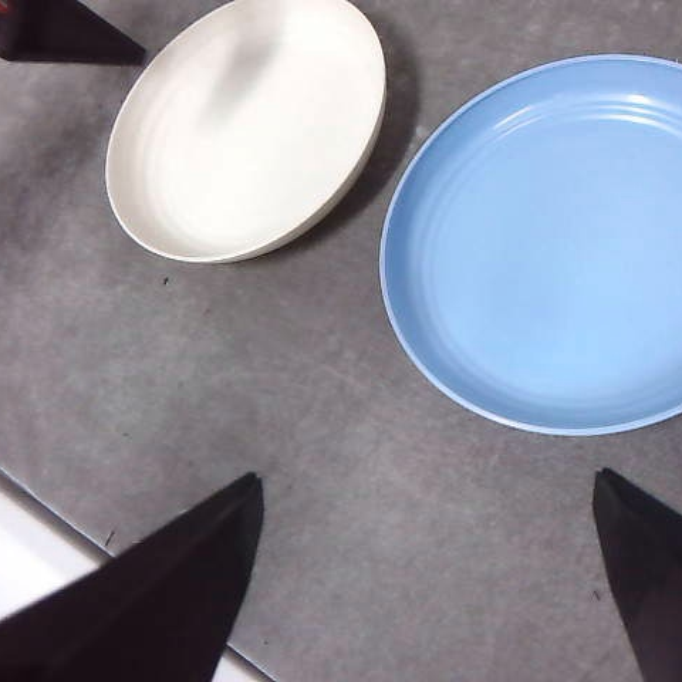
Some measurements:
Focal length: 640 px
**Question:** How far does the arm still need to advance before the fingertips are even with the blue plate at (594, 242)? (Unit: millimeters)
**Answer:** The gripper's remaining advance to be level with the blue plate at (594, 242) is 217 millimeters.

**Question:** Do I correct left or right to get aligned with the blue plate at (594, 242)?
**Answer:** To center on the blue plate at (594, 242), the arm must translate right.

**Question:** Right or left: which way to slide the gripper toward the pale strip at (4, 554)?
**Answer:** To reach the pale strip at (4, 554), the hand has to go left.

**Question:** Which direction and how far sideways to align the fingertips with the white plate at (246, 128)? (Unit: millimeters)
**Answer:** Lining my fingers up with the white plate at (246, 128) takes a sideways move of 121 millimeters to the left.

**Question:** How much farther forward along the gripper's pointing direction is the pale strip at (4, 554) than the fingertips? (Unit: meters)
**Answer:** The forward distance from the fingertips along the tool axis to the pale strip at (4, 554) is 0.20 meters.

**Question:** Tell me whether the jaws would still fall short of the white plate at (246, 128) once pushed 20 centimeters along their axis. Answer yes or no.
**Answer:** yes

